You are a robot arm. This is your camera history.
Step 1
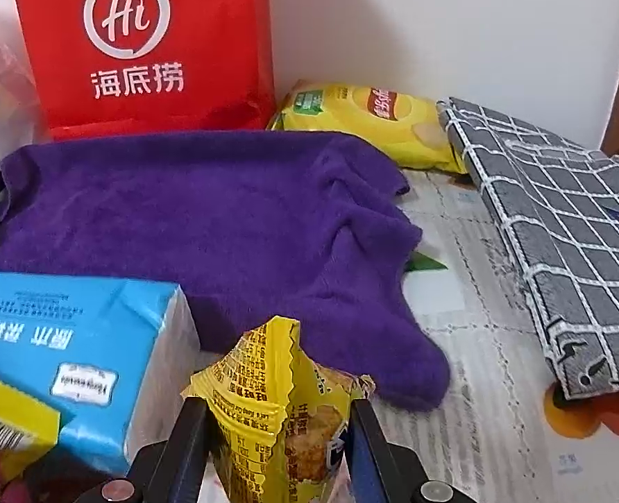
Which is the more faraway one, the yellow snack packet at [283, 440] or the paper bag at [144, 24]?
The paper bag.
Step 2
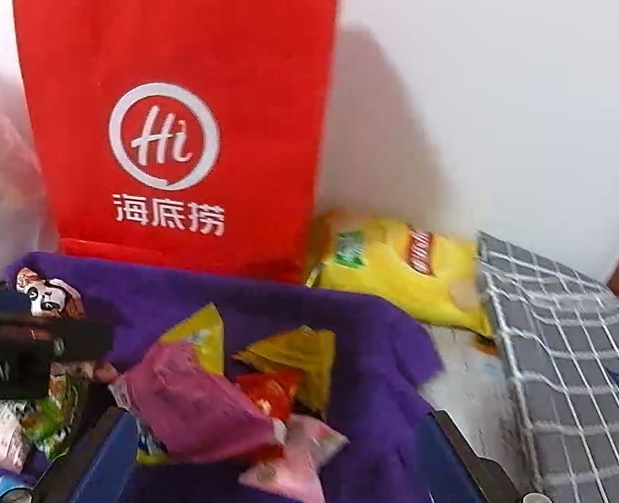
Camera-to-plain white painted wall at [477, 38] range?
Around 34.1 cm.
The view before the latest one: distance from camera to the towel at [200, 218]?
Around 31.7 cm.
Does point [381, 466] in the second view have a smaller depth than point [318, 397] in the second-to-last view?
No.
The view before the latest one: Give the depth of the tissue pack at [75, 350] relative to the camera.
Around 15.2 cm.
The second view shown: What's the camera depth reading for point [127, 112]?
Around 27.0 cm.
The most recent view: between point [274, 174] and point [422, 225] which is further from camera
Point [422, 225].
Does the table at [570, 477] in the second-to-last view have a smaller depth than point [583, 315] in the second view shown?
Yes.
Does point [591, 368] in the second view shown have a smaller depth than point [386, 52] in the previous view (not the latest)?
Yes.
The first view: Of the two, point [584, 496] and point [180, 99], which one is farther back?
Point [180, 99].
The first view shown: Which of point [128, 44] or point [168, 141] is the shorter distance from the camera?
Point [128, 44].
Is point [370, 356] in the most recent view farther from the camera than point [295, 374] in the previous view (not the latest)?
Yes.
